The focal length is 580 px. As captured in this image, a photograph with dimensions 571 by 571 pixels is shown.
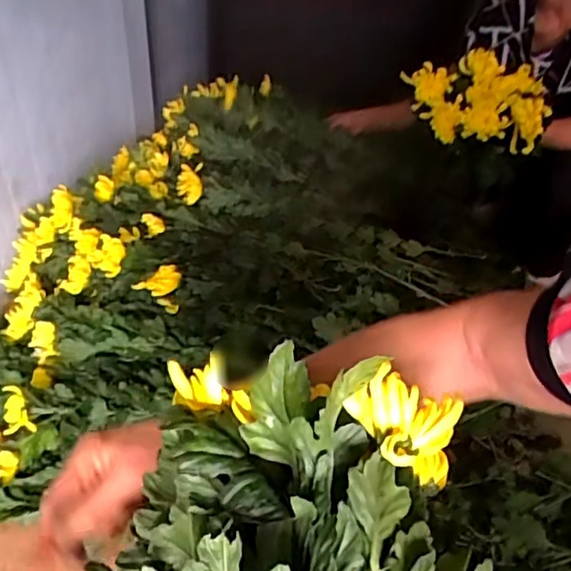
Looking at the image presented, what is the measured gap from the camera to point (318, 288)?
102.9cm

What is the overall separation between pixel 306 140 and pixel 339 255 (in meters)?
0.46

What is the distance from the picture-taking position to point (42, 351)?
0.98 metres

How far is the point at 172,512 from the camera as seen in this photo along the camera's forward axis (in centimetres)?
31.1

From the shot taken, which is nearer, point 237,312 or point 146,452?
point 146,452

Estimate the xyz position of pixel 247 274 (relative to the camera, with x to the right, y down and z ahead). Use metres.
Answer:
(-0.064, -0.019, 0.979)

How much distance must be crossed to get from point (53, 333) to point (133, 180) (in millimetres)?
332

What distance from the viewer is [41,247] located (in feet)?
3.56

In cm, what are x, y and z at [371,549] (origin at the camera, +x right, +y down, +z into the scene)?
(4.4, 13.4, 29.4)

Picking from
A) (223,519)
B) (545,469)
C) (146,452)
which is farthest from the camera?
(545,469)

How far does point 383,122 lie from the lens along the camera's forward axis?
4.654 feet

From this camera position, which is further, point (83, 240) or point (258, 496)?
point (83, 240)

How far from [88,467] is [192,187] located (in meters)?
0.77

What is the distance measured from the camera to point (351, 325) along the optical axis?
1.00 m

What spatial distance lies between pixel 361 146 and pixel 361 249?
0.37 meters

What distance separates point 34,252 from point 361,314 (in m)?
0.63

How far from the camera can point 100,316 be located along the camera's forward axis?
98.2 centimetres

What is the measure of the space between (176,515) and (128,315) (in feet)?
2.43

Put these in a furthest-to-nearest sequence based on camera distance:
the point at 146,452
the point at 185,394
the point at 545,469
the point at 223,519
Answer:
the point at 545,469, the point at 146,452, the point at 185,394, the point at 223,519

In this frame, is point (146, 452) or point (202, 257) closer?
point (146, 452)

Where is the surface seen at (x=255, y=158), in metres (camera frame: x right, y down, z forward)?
(-0.071, -0.298, 1.357)

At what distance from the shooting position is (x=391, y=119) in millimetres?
1425

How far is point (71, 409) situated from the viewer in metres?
0.87
